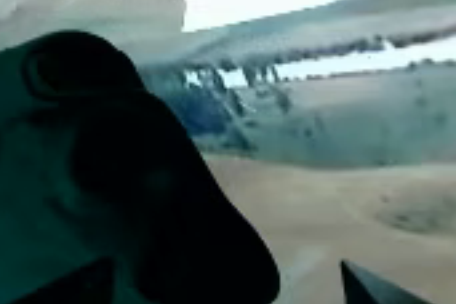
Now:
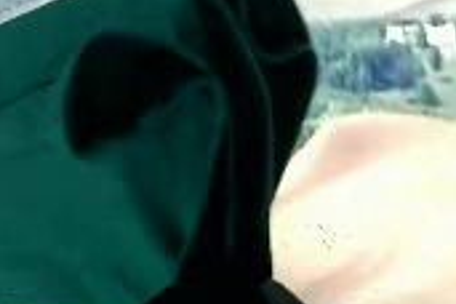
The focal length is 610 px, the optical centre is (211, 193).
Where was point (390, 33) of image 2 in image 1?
[188, 77]
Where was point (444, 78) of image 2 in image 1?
[248, 123]
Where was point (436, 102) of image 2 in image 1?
[249, 147]
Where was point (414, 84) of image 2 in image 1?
[224, 128]
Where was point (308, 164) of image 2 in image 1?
hidden
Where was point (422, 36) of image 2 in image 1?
[218, 80]
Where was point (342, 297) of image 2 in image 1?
out of view
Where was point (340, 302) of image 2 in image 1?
out of view
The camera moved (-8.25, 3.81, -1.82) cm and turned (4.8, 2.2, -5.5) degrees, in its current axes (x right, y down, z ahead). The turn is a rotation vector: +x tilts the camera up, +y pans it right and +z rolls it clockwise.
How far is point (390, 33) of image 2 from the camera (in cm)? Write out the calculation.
Match in image 1: (188, 77)
Lens distortion: small
Without the rotation = (188, 77) rotated by (-4.8, -2.2, 5.5) degrees = (174, 126)
Shift in x = 174 - 390 = -216 px
Pixels from centre = 174 - 211 = -37 px
Depth = (focal length * move right - pixels from centre * move ahead) / shift = (610 * (-8.25) - (-37) * (-1.82)) / (-216) = (-5032.5 - 67.34) / (-216) = -5099.84 / (-216) = 23.6 cm
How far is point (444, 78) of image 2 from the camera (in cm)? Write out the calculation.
Match in image 1: (248, 123)
Lens distortion: small
Without the rotation = (248, 123) rotated by (-4.8, -2.2, 5.5) degrees = (228, 177)
Shift in x = 228 - 444 = -216 px
Pixels from centre = 228 - 211 = 17 px
Depth = (focal length * move right - pixels from centre * move ahead) / shift = (610 * (-8.25) - 17 * (-1.82)) / (-216) = (-5032.5 - (-30.94)) / (-216) = -5001.56 / (-216) = 23.2 cm
